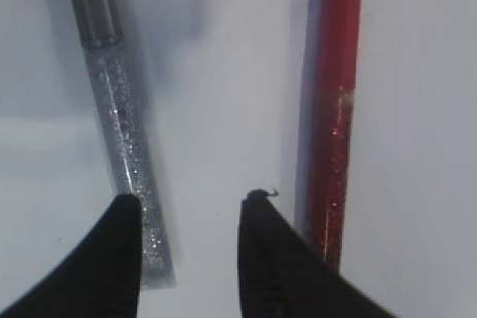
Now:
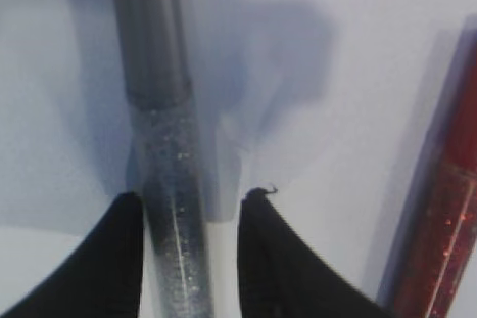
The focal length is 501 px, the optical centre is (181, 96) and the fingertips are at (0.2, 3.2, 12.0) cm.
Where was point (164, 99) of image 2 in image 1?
[104, 40]
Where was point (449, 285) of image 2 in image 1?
[340, 183]
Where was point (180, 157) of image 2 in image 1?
[118, 82]
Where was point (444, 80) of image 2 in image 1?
[306, 30]
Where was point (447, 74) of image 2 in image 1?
[307, 26]
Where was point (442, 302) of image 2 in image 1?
[338, 198]
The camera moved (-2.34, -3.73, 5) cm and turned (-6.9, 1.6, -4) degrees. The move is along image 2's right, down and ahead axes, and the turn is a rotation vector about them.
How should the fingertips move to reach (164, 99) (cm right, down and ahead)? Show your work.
Match in image 1: (104, 40)
Lens distortion: small
With the camera's turn undone = (104, 40) rotated by (6.9, -1.6, 4) degrees = (94, -29)
Parallax in y = -29 - 99 = -128 px
Pixels from centre = -29 - 96 = -125 px
Depth = (focal length * move down - pixels from centre * move ahead) / parallax = (501 * (-3.73) - (-125) * 5) / (-128) = (-1868.73 - (-625)) / (-128) = -1243.73 / (-128) = 9.7 cm
Right of the camera = (x - centre x) * depth / focal length = (164 - 181) * 9.7 / 501 = -0.3 cm
Down from the camera = (y - centre y) * depth / focal length = (99 - 96) * 9.7 / 501 = 0.1 cm
From the fingertips = (right, down, depth) - fingertips = (-0.3, 0.1, 9.7) - (0.2, 3.2, 12.0) = (-0.5, -3.1, -2.3) cm
Between the fingers? no
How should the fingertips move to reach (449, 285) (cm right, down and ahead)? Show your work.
Match in image 1: (340, 183)
Lens distortion: small
With the camera's turn undone = (340, 183) rotated by (6.9, -1.6, 4) degrees = (318, 132)
Parallax in y = 132 - 285 = -153 px
Pixels from centre = 132 - 96 = 36 px
Depth = (focal length * move down - pixels from centre * move ahead) / parallax = (501 * (-3.73) - 36 * 5) / (-153) = (-1868.73 - 180) / (-153) = -2048.73 / (-153) = 13.4 cm
Right of the camera = (x - centre x) * depth / focal length = (449 - 181) * 13.4 / 501 = 7.2 cm
Down from the camera = (y - centre y) * depth / focal length = (285 - 96) * 13.4 / 501 = 5.1 cm
From the fingertips = (right, down, depth) - fingertips = (7.2, 5.1, 13.4) - (0.2, 3.2, 12.0) = (7.0, 1.9, 1.4) cm
Between the fingers? no
